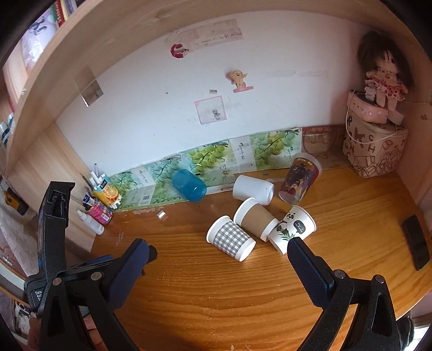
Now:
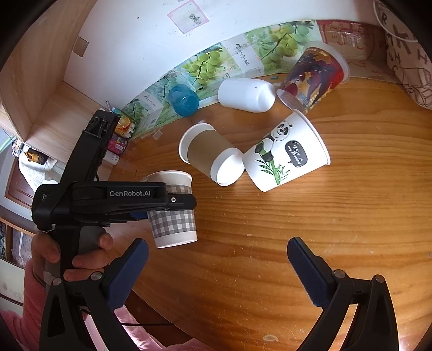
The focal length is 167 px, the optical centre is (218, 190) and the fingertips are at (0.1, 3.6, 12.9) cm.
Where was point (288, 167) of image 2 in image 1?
[296, 235]
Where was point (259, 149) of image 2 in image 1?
[279, 229]
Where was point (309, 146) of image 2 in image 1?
[305, 222]
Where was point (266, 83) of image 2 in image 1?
[271, 185]
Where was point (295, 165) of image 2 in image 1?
[299, 233]
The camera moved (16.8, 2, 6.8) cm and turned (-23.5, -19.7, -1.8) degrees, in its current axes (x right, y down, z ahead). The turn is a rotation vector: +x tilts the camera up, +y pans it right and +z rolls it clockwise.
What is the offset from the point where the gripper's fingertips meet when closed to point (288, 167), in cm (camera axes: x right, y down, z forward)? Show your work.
Match in image 1: (296, 235)
Lens distortion: too large to triangulate
Depth by eye ≈ 15.3 cm
Right of the camera ≈ 6.8 cm
Down from the camera ≈ -2.2 cm
Offset = (right, down, depth) - fingertips = (6.8, -2.2, 15.3) - (0.1, 3.6, 12.9) = (6.7, -5.8, 2.4) cm
Would closing now pinch that exact spot? no
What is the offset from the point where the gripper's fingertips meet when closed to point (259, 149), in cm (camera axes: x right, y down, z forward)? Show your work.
Match in image 1: (279, 229)
Lens distortion: too large to triangulate
Depth by eye ≈ 16.7 cm
Right of the camera ≈ 4.2 cm
Down from the camera ≈ -4.3 cm
Offset = (right, down, depth) - fingertips = (4.2, -4.3, 16.7) - (0.1, 3.6, 12.9) = (4.1, -7.9, 3.8) cm
Would closing now pinch that exact spot? no
